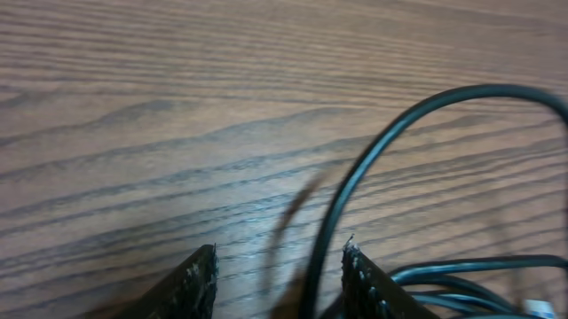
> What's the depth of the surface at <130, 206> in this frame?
Maybe 4.3in.
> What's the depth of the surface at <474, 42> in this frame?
Maybe 8.3in.
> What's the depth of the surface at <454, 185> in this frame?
Maybe 6.1in.
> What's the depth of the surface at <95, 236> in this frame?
Maybe 4.1in.
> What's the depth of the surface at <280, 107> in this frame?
Maybe 5.7in.
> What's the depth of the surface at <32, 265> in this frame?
Maybe 3.8in.
